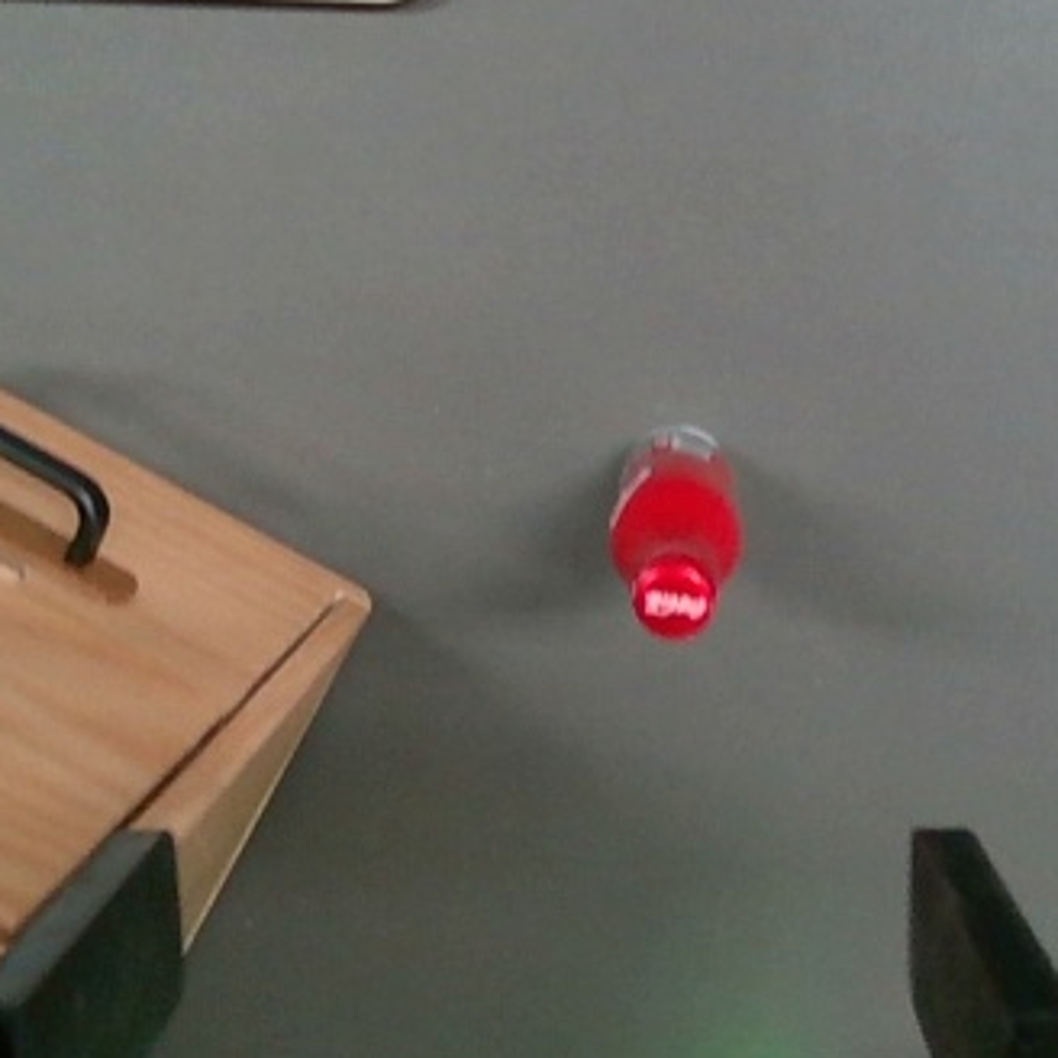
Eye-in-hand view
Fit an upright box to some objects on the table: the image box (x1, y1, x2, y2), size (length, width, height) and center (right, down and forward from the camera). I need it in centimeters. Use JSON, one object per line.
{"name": "red bottle", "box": [610, 426, 742, 639], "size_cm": [4.5, 4.2, 19.0], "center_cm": [5.8, -1.1, 49.5]}

